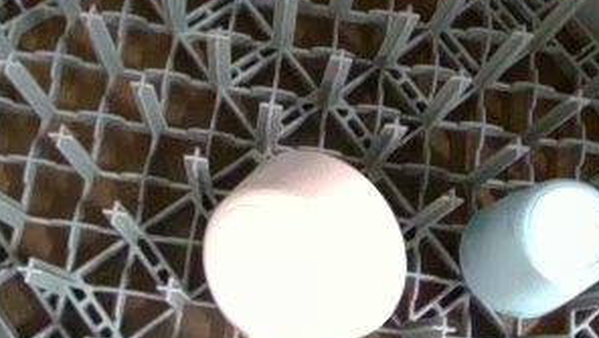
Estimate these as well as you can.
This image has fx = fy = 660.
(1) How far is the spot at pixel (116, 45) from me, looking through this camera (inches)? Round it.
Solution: Seen from the camera, the spot at pixel (116, 45) lies at a depth of 19 inches.
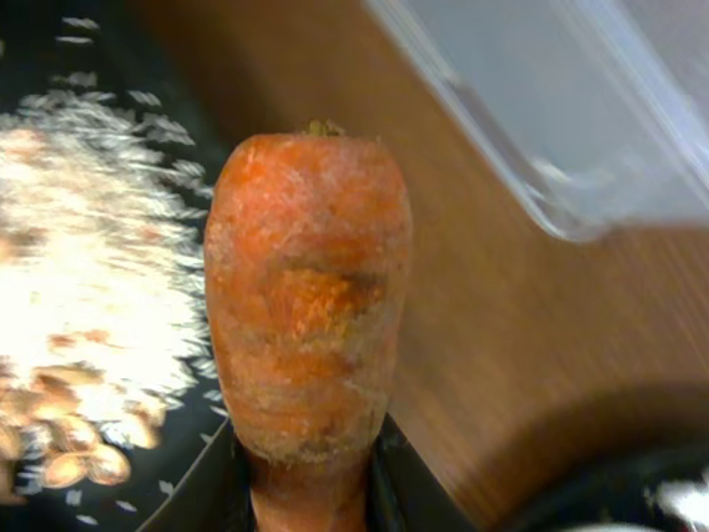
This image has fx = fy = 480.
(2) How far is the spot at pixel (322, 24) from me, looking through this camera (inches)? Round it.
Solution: Seen from the camera, the spot at pixel (322, 24) lies at a depth of 9 inches.
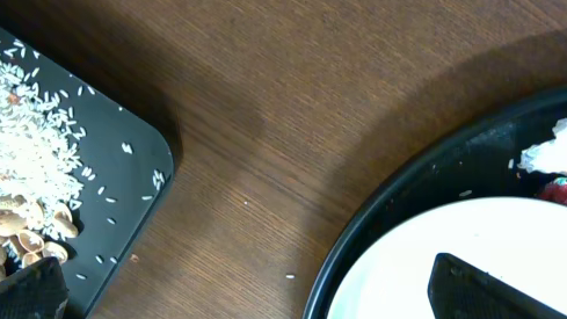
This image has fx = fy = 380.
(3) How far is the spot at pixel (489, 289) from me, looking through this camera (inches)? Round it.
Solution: Seen from the camera, the spot at pixel (489, 289) lies at a depth of 3 inches.
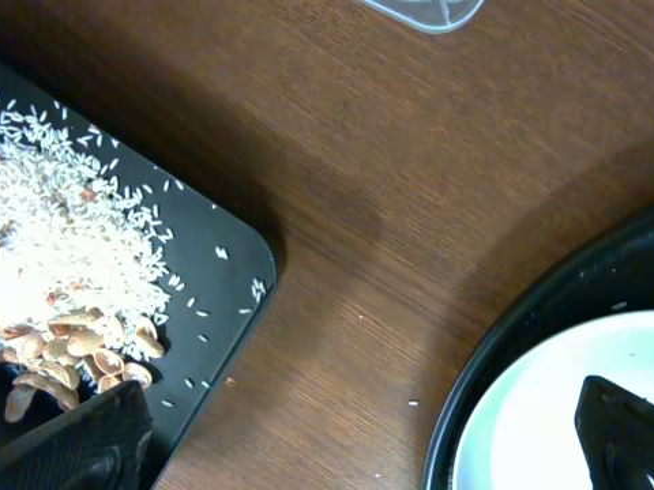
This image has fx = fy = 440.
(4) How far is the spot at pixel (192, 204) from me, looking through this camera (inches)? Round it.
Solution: Seen from the camera, the spot at pixel (192, 204) lies at a depth of 10 inches.
